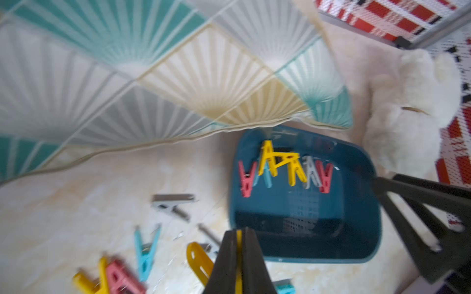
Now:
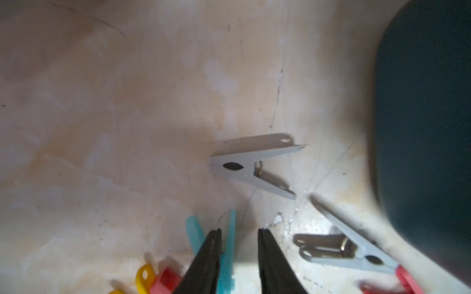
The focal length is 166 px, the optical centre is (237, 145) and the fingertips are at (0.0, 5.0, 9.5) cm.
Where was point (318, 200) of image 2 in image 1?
[201, 226]
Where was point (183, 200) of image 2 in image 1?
[134, 222]
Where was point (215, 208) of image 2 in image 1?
[150, 227]
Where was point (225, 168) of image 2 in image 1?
[159, 207]
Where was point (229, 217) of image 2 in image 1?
[156, 232]
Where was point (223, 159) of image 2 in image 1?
[159, 203]
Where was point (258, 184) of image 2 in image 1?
[173, 216]
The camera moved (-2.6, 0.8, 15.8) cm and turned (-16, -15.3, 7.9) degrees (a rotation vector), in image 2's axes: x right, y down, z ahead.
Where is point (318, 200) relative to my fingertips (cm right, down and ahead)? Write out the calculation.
Same point in image 1: (201, 226)
Lens distortion: small
Corrected for the turn = (201, 226) rotated by (16, 15.3, -7.9) degrees = (254, 174)
Shift in x = 254 − 318 = -64 px
Pixels from centre = 254 − 237 = 17 px
Depth = (focal length × move right − pixels from centre × move ahead) ÷ shift = (166 × (-2.6) − 17 × 15.8) ÷ (-64) = (-431.6 − 268.6) ÷ (-64) = -700.2 ÷ (-64) = 10.9 cm
Right of the camera = (x − centre x) × depth ÷ focal length = (318 − 237) × 10.9 ÷ 166 = 5.3 cm
Down from the camera = (y − centre y) × depth ÷ focal length = (200 − 145) × 10.9 ÷ 166 = 3.6 cm
From the fingertips = (right, down, depth) − fingertips = (5.3, 3.6, 10.9) − (0.0, 5.0, 9.5) = (5.3, -1.4, 1.4) cm
Between the fingers? no
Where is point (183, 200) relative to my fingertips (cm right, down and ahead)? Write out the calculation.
Same point in image 1: (134, 222)
Lens distortion: small, but non-square pixels can throw off triangulation
Depth ≈ 10.7 cm
Right of the camera = (x − centre x) × depth ÷ focal length = (183 − 237) × 10.7 ÷ 166 = -3.5 cm
Down from the camera = (y − centre y) × depth ÷ focal length = (200 − 145) × 10.7 ÷ 166 = 3.5 cm
From the fingertips = (right, down, depth) − fingertips = (-3.5, 3.5, 10.7) − (0.0, 5.0, 9.5) = (-3.5, -1.5, 1.2) cm
Between the fingers? no
